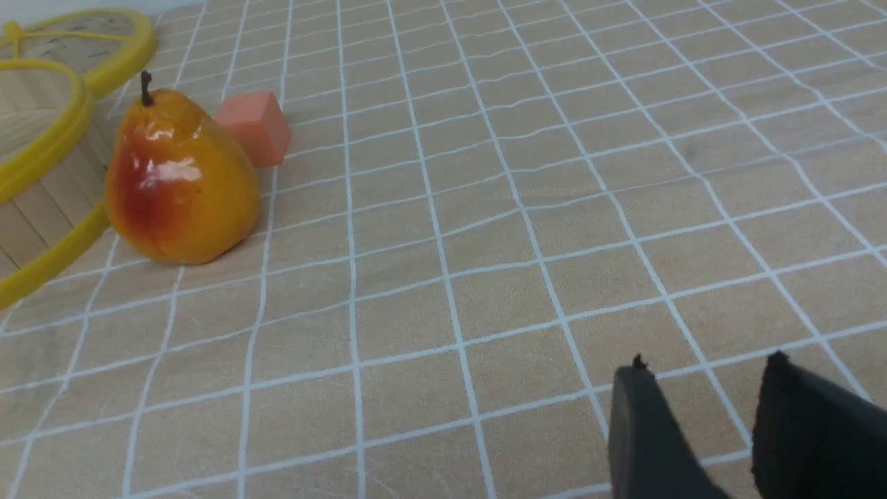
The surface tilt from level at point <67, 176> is 82 degrees.
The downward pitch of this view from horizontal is 41 degrees.
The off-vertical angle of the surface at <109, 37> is 84 degrees.
